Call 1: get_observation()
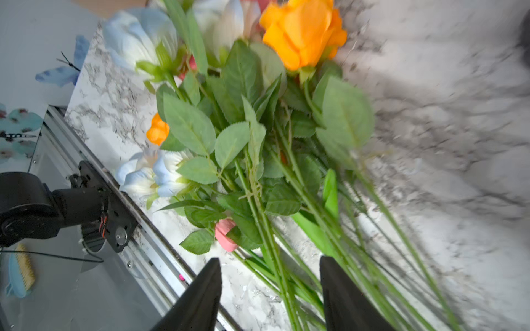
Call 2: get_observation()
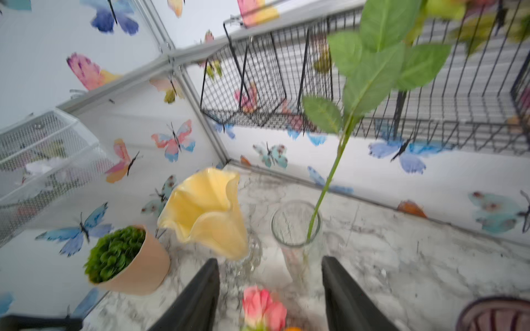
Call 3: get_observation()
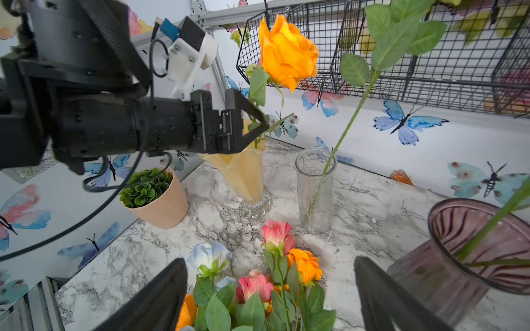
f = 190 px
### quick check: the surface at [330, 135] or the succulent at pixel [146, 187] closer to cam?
The succulent at pixel [146, 187].

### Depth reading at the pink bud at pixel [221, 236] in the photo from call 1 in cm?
23.8 centimeters.

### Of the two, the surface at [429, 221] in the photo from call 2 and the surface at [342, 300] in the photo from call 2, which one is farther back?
The surface at [429, 221] in the photo from call 2.

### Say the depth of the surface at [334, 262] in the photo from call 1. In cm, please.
8.8 centimeters.

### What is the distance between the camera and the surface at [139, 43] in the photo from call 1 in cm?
17.1 centimeters.

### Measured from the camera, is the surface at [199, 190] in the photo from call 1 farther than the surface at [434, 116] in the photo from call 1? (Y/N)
Y.

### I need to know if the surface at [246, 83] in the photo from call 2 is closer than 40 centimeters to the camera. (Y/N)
N.

